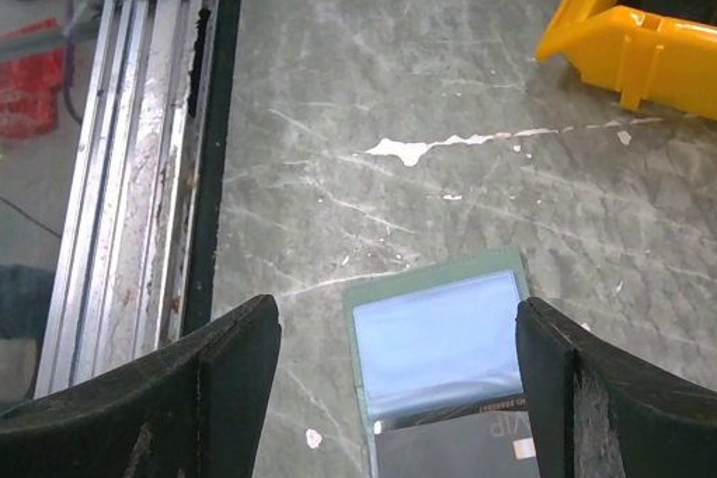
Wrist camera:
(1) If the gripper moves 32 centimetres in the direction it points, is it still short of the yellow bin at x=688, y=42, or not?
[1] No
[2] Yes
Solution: 1
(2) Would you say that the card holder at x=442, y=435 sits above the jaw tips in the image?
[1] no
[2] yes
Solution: 1
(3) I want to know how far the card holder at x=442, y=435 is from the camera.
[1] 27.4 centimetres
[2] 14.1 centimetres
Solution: 1
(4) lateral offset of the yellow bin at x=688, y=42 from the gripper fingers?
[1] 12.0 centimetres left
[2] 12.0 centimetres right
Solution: 2
